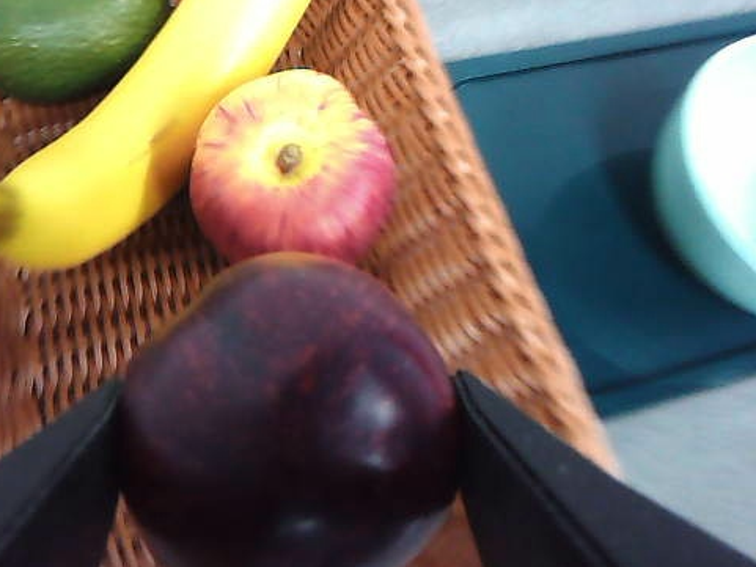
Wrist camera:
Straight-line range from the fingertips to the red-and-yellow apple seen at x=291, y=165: 11.3 cm.
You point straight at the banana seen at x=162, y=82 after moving 4.7 cm left and 2.9 cm up.
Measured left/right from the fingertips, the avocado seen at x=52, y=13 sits 8.6 cm left.
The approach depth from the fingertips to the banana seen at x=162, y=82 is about 15.0 cm.
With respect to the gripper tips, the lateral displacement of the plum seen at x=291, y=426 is 0.1 cm left.
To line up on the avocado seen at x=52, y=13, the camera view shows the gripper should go up.
